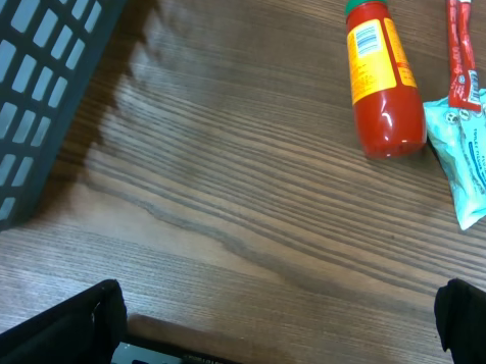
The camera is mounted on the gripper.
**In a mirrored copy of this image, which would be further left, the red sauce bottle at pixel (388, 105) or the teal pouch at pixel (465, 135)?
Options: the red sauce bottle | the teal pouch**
the teal pouch

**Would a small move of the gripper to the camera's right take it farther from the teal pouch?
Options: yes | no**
no

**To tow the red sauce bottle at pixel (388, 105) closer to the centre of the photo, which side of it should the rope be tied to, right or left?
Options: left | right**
left

